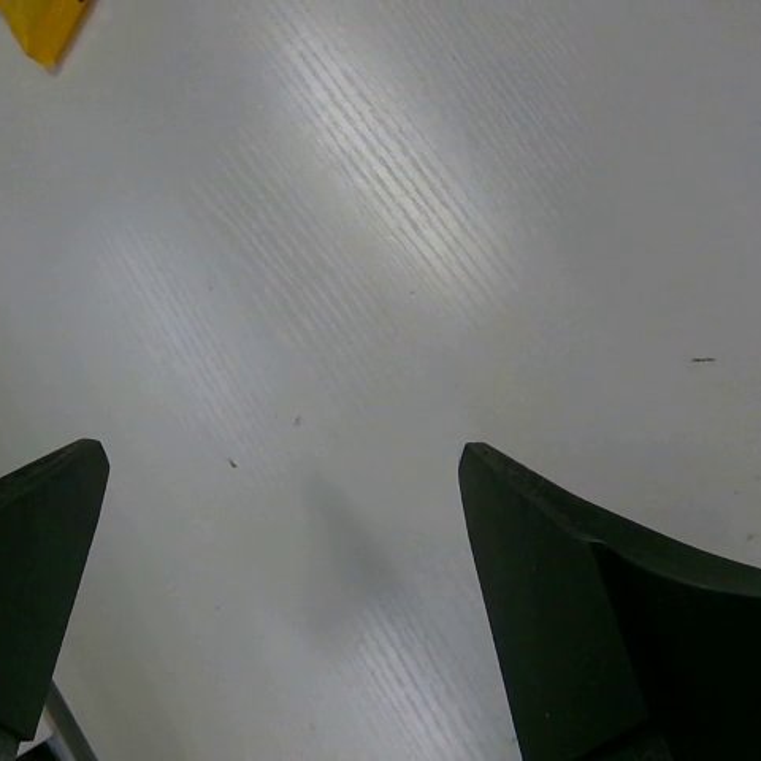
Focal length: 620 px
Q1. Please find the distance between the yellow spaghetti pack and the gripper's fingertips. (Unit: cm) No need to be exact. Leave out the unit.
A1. 27

